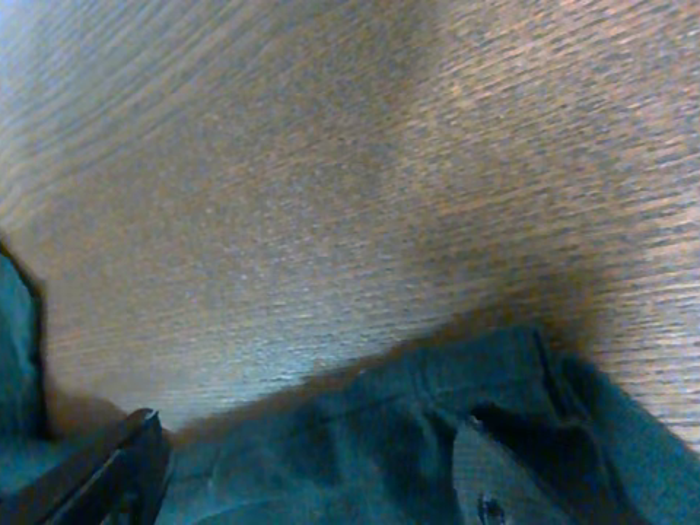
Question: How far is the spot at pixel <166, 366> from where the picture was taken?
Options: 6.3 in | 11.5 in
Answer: 6.3 in

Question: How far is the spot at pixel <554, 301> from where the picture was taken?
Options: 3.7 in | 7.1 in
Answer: 3.7 in

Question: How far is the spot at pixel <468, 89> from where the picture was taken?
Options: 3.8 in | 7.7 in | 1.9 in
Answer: 3.8 in

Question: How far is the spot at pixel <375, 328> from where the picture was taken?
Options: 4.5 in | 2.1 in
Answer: 4.5 in

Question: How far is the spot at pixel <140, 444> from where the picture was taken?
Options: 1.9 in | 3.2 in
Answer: 3.2 in

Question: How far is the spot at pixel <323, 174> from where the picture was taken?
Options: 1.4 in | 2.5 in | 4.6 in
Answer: 4.6 in

